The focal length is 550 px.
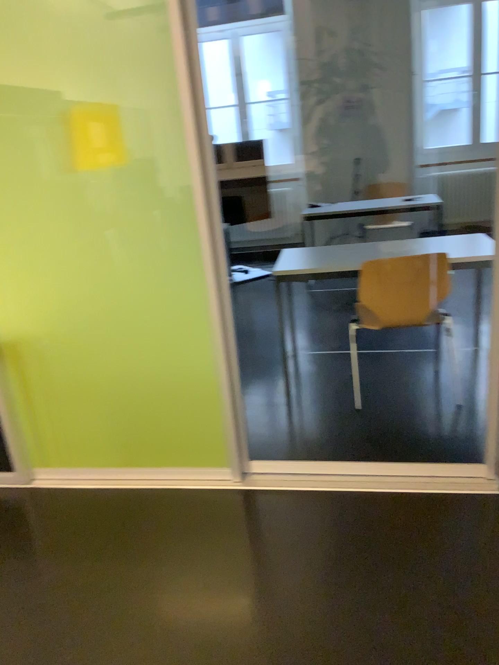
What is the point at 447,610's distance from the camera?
167cm

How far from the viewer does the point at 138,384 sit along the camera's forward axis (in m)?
2.36

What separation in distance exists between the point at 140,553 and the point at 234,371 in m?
0.78

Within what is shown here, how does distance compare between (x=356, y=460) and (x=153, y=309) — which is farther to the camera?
(x=356, y=460)

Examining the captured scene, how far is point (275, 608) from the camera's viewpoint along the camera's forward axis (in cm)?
174

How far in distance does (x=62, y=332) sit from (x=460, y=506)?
1.75 meters

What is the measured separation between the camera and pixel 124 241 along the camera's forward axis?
2158mm

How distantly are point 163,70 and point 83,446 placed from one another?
1.62m

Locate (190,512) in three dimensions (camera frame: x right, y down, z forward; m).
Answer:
(-0.24, 0.76, 2.26)

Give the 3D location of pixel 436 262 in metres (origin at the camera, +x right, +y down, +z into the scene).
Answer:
(0.95, -0.32, 2.80)

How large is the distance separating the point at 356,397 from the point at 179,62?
1.94 meters

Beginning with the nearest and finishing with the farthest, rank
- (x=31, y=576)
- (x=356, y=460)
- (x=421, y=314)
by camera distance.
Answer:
(x=31, y=576) → (x=356, y=460) → (x=421, y=314)

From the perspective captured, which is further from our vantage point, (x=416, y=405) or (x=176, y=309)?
(x=416, y=405)

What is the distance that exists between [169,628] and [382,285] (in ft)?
5.88

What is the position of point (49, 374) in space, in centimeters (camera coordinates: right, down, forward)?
(-87, 21, 242)

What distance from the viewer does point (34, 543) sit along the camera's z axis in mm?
2184

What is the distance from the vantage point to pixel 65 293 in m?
2.27

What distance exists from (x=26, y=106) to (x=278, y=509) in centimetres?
181

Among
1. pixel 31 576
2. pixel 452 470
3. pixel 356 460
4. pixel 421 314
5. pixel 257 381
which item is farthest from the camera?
pixel 257 381

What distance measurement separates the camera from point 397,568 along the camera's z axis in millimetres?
1844

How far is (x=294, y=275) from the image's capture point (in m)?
3.09

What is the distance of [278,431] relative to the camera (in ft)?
9.12

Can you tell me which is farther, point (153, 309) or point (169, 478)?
point (169, 478)
